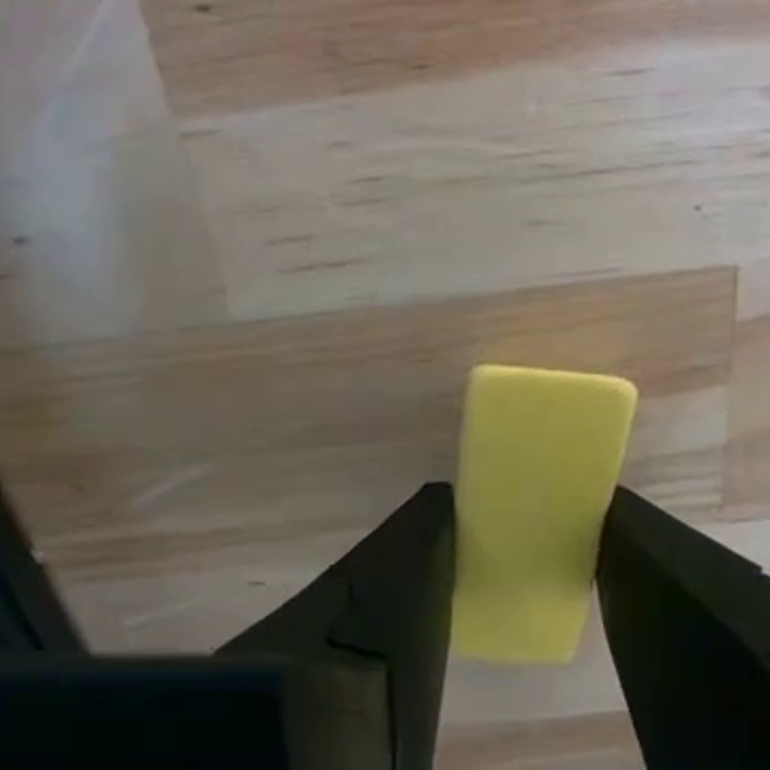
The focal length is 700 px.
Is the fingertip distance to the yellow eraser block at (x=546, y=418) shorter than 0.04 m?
yes
